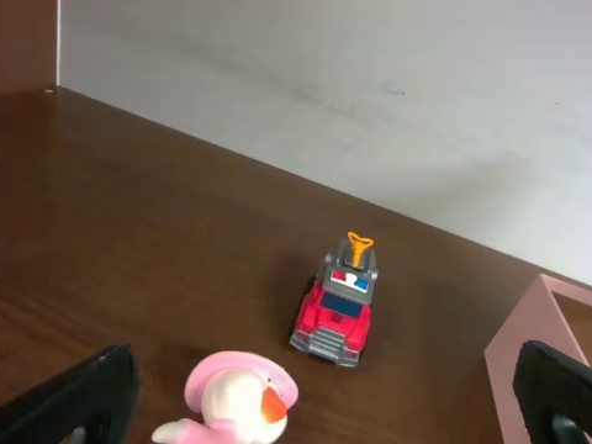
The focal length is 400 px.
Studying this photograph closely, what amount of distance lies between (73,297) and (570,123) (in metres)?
0.600

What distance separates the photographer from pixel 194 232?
0.436 metres

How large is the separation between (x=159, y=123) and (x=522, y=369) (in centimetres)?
67.0

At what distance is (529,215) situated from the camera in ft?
1.872

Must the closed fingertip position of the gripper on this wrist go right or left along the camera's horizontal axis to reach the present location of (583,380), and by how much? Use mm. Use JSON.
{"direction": "right", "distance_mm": 45}

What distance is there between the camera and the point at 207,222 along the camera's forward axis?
460 mm

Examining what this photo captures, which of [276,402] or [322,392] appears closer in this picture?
[276,402]

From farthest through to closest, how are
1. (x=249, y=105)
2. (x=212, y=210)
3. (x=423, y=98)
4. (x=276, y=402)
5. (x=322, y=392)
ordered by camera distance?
1. (x=249, y=105)
2. (x=423, y=98)
3. (x=212, y=210)
4. (x=322, y=392)
5. (x=276, y=402)

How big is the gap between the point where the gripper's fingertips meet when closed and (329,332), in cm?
21.8

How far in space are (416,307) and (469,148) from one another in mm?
266

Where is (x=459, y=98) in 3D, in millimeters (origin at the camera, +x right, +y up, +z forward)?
(224, 170, 531)

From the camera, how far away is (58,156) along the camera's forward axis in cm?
49.8

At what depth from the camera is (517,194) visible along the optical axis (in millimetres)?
562

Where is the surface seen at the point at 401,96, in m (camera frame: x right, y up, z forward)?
(0.149, 0.176, 0.552)

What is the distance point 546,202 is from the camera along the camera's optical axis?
0.556 m

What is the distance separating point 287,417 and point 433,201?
42.6cm

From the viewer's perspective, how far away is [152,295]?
343 millimetres

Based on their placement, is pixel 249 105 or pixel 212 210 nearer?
pixel 212 210

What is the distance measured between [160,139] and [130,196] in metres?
0.182

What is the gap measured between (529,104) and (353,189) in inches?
10.76

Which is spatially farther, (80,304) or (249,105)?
(249,105)

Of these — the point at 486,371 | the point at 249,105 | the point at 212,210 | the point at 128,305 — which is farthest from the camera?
the point at 249,105

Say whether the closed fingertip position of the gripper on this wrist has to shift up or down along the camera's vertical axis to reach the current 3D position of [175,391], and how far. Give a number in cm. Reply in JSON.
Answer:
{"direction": "down", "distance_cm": 7.9}

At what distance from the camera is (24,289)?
316 mm

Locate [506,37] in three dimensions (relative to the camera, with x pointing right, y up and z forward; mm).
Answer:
(268, 236, 487)

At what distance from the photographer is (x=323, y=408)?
0.289 m

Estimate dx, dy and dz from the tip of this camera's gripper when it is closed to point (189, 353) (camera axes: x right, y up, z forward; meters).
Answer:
(-0.085, -0.063, 0.207)
